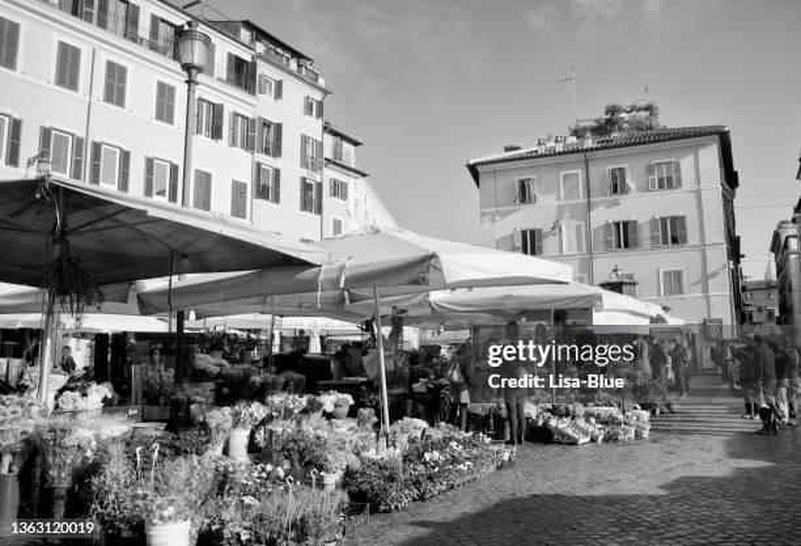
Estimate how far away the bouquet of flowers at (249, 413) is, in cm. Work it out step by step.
Opposite edges: (230, 412), (267, 412)
Physical span ≈ 35.5 cm
Span in the image = 267 - 230 = 37 px
Focal length ≈ 650 px
Depth = focal length * physical span / span in the image = 650 * 35.5 / 37 = 623.6 cm
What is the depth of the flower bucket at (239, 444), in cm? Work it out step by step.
Opposite edges: (238, 427), (238, 460)
Physical span ≈ 29.8 cm
Span in the image = 460 - 427 = 33 px
Depth = focal length * physical span / span in the image = 650 * 29.8 / 33 = 587.0 cm
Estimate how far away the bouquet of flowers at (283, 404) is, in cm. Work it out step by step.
Opposite edges: (265, 404), (306, 404)
Physical span ≈ 40.6 cm
Span in the image = 306 - 265 = 41 px
Depth = focal length * physical span / span in the image = 650 * 40.6 / 41 = 643.7 cm
